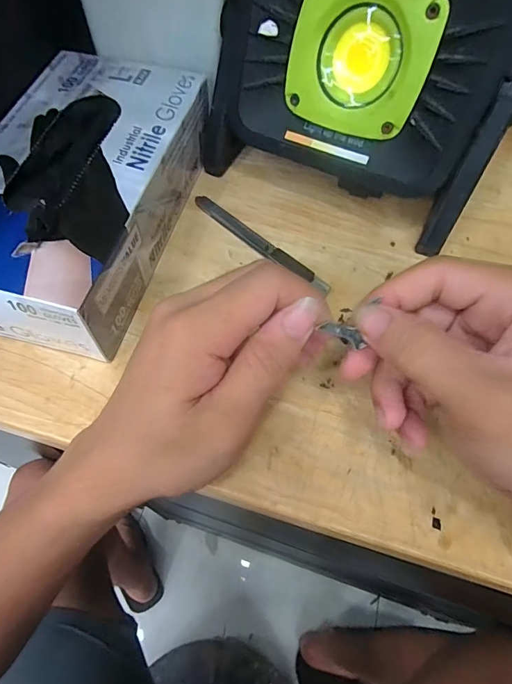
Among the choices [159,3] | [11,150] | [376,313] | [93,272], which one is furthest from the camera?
[159,3]

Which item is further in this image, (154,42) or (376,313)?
(154,42)

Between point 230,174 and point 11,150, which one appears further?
point 230,174

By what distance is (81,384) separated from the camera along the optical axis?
25.1cm

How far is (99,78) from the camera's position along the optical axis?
0.302 m

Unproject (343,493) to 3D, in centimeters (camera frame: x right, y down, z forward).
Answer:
(4.9, 8.7, 22.6)

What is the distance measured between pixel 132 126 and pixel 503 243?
28.4 centimetres

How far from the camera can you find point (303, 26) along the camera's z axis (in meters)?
0.266

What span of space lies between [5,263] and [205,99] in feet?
0.652

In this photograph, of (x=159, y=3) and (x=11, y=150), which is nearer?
(x=11, y=150)

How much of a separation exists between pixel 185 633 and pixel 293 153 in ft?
3.237

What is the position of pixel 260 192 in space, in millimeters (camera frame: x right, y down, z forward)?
(2, -122, 343)

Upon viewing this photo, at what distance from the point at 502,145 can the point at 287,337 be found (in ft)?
1.074

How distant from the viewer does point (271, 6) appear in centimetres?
26.7

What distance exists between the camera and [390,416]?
0.192 metres

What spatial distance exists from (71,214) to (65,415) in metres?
0.121

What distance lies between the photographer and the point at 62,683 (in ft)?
1.321

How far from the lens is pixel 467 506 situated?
227 millimetres

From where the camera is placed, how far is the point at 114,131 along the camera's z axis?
0.273 metres

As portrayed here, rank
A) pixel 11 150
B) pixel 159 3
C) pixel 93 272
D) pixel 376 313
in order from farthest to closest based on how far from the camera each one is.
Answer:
pixel 159 3
pixel 11 150
pixel 93 272
pixel 376 313

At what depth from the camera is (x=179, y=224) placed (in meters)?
0.323

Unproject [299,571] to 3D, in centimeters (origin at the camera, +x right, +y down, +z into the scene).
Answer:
(9.9, 53.5, 90.6)

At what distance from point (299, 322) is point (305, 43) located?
0.201 m
